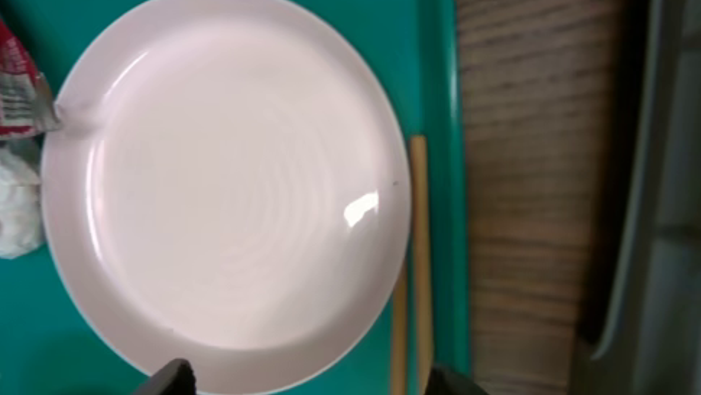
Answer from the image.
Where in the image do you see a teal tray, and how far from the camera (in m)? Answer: x=421, y=42, 0.202 m
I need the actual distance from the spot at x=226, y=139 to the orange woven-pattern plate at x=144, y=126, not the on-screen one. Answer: I don't see any orange woven-pattern plate in this image.
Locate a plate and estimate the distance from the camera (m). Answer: x=227, y=172, 0.223 m
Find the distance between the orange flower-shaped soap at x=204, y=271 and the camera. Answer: I don't see an orange flower-shaped soap.
